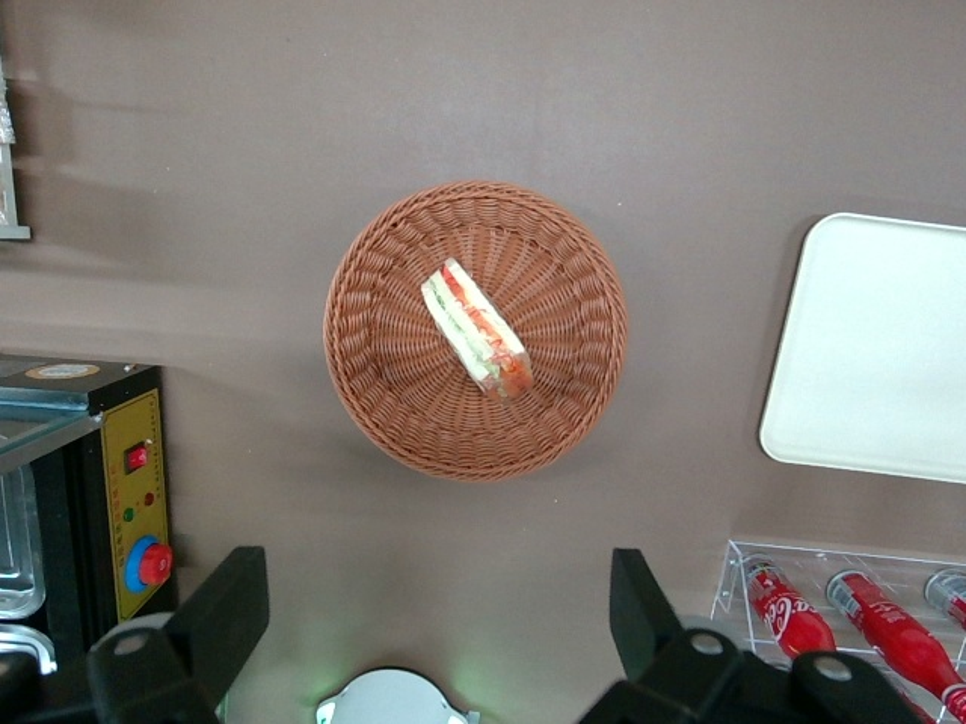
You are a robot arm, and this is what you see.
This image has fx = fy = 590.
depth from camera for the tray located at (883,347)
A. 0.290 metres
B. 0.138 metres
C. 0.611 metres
C
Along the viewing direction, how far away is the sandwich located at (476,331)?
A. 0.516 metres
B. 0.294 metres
A
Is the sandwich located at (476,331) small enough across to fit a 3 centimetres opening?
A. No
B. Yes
A
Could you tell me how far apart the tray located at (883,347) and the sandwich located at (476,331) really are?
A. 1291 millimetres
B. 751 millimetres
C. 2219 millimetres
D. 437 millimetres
D
